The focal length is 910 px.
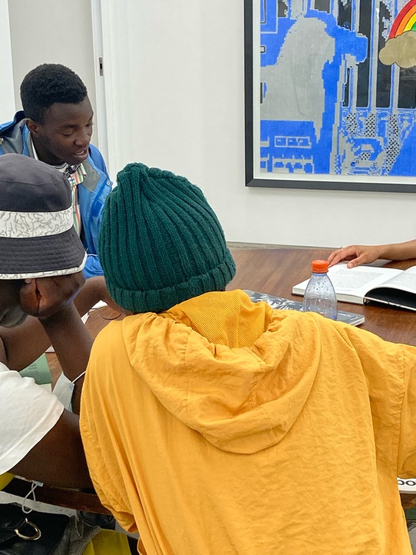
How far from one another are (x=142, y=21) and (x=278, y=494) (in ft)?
14.2

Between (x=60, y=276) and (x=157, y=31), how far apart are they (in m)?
3.98

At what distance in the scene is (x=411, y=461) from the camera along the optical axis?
1224 millimetres

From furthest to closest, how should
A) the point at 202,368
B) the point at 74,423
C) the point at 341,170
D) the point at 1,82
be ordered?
the point at 341,170 > the point at 1,82 > the point at 74,423 > the point at 202,368

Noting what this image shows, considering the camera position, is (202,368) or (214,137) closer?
(202,368)

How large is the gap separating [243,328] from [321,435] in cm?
16

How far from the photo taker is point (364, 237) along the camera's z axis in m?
5.05

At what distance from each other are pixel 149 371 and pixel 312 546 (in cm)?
29

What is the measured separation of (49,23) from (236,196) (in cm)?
149

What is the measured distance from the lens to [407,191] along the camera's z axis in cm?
485

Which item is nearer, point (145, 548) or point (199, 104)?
point (145, 548)

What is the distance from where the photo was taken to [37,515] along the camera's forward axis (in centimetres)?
140

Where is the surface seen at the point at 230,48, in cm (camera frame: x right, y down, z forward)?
(12, -125, 498)

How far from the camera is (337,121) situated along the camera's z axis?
16.0 feet

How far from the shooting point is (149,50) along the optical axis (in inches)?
201

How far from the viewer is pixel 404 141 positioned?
4.79 m

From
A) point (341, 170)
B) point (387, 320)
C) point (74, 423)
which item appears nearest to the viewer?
point (74, 423)

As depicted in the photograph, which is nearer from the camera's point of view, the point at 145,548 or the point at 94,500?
the point at 145,548

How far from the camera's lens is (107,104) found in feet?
17.1

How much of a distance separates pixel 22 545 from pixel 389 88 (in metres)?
3.87

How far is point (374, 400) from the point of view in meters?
1.17

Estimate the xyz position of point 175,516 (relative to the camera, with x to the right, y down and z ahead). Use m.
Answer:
(-0.04, 0.30, 1.15)

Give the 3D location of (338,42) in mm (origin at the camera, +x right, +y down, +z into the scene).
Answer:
(679, -1219, 4761)
